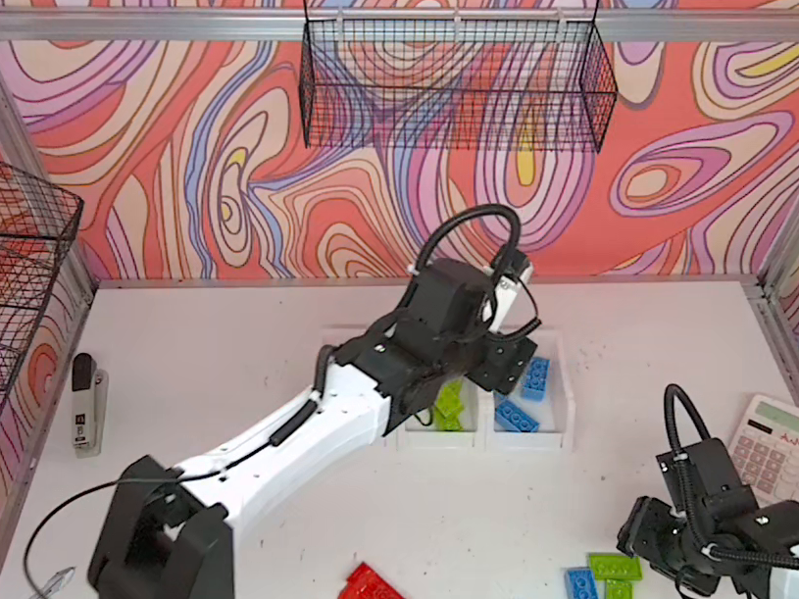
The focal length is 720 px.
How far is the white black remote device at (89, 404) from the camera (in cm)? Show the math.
Edges: (89, 350), (89, 457)
True span ≈ 16.1 cm
Span in pixels = 457 - 350 = 107 px
Depth = focal length × true span / span in pixels = 720 × 16.1 / 107 = 108.3 cm
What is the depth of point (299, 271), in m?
1.27
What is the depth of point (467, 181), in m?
1.14
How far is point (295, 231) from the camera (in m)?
1.21
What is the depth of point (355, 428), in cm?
58.6
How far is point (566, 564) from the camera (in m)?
0.93
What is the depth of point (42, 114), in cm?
102.8
